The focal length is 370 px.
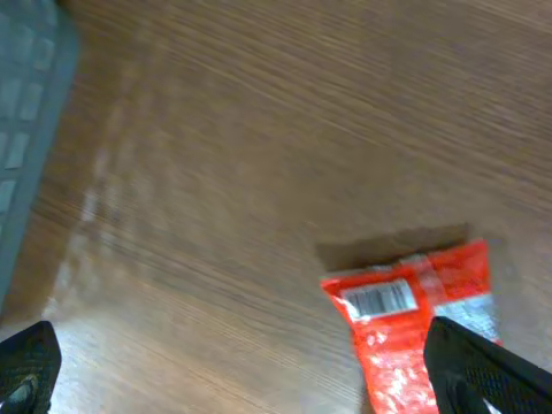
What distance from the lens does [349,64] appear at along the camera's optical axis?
27.1 centimetres

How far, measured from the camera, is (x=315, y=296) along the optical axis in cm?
29.2

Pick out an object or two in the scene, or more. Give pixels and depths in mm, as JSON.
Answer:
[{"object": "packet", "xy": [416, 328], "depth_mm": 255}]

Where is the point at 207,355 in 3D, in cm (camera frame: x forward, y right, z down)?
(30.8, -5.8, 12.5)

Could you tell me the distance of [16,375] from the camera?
2.89 inches

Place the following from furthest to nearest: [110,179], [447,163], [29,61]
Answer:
[110,179], [447,163], [29,61]

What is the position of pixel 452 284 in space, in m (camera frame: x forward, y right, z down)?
(0.256, 0.116, 0.051)

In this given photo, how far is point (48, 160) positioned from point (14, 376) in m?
0.28

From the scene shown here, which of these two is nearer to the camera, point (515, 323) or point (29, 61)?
point (29, 61)

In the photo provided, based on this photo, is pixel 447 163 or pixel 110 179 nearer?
pixel 447 163

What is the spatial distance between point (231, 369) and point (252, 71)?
0.24m

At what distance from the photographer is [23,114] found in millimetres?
241

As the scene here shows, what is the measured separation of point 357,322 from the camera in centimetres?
26.3

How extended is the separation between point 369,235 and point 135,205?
0.615ft

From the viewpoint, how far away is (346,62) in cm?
27.1

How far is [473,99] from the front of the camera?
265 millimetres

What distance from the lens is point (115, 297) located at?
0.31m

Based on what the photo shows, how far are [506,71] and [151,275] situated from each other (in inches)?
11.86
